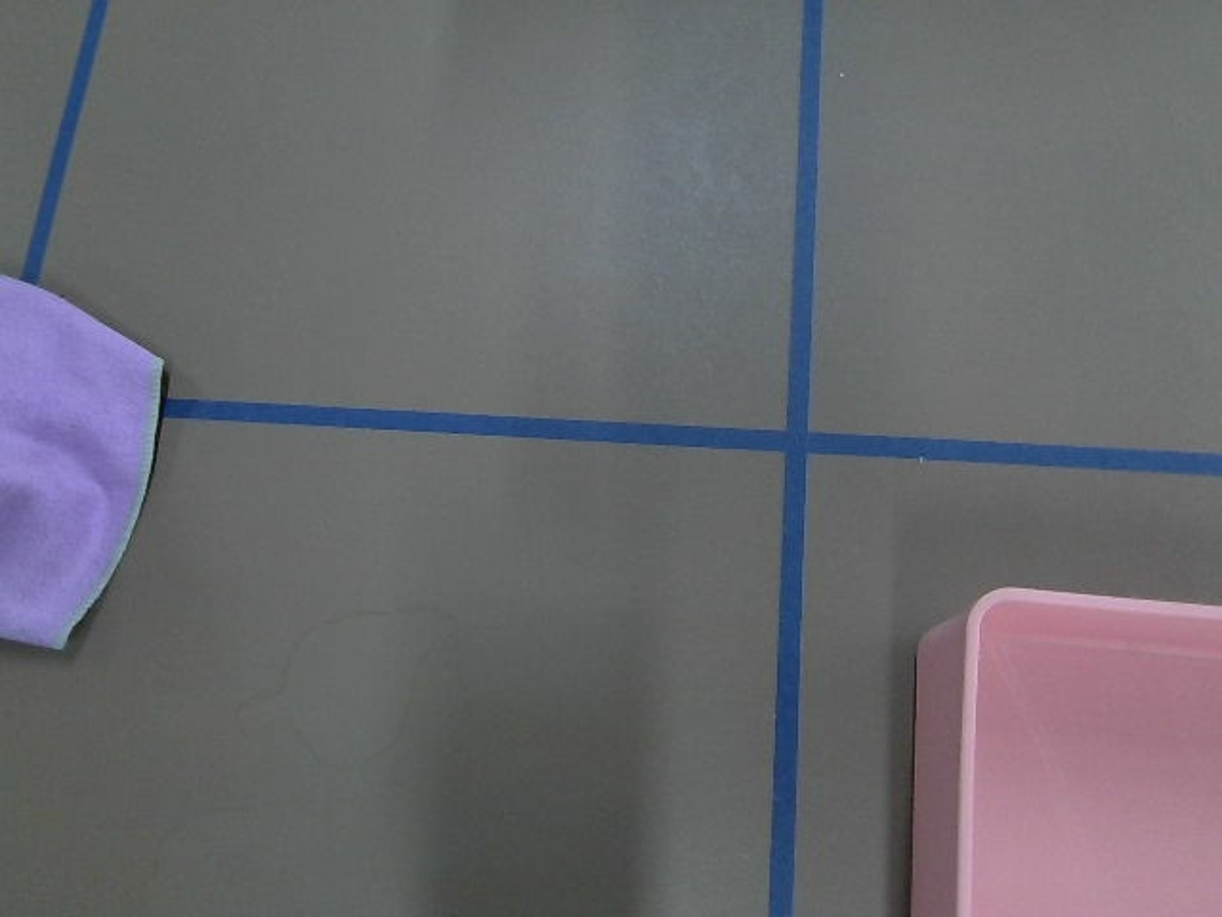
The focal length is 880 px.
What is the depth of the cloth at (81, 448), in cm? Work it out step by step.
Physical size ≈ 15.0 cm
Edges: (81, 312), (81, 618)
Size in pixels = 618 − 312 = 306 px
Depth = focal length × physical size ÷ size in pixels = 880 × 15.0 ÷ 306 = 43.1 cm
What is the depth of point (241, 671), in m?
0.414
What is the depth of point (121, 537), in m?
0.428
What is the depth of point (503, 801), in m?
0.393
